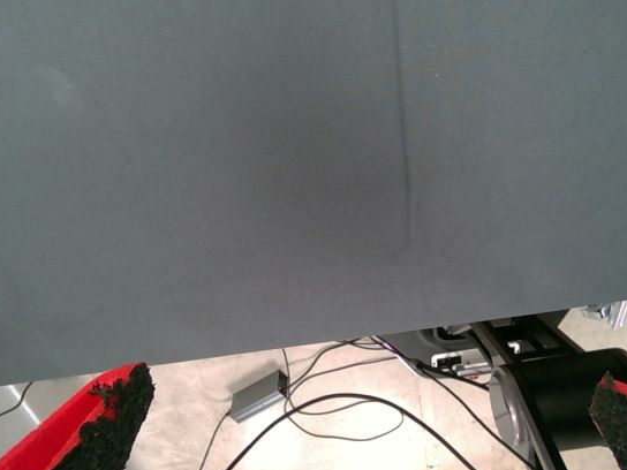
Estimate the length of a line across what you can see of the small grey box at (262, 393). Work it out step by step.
Physical size ≈ 22.1 cm
Edge pixels: (231, 411), (287, 380)
Size in the image = √((287 - 231)² + (411 - 380)²) = 64 px
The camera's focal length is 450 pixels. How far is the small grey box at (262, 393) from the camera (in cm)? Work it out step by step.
Depth = focal length × physical size / size in the image = 450 × 22.1 / 64 = 155.4 cm
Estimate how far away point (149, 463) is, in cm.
177.5
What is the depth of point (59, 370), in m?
0.324
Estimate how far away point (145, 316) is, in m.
0.304
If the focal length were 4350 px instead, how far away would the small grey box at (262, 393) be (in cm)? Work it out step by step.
Depth = focal length × physical size / size in the image = 4350 × 22.1 / 64 = 1502.1 cm
